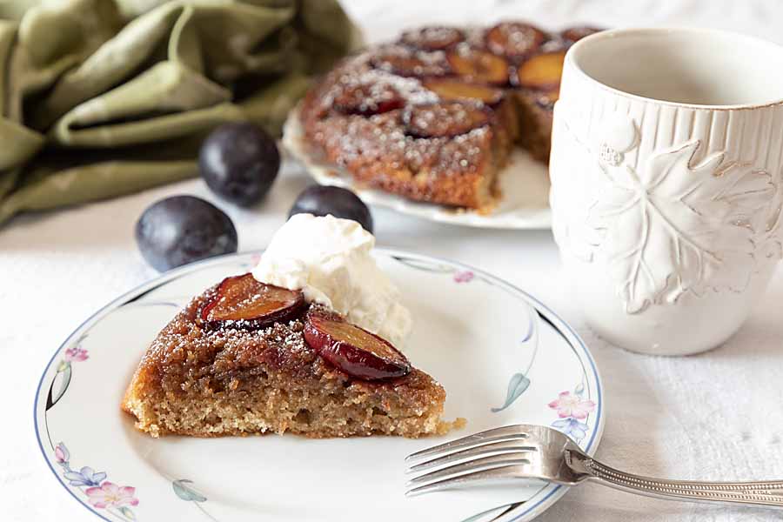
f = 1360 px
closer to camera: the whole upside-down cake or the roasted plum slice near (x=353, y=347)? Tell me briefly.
the roasted plum slice
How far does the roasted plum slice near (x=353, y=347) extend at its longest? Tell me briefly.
4.2 cm, roughly.
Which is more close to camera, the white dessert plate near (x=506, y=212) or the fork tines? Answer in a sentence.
The fork tines are closer.
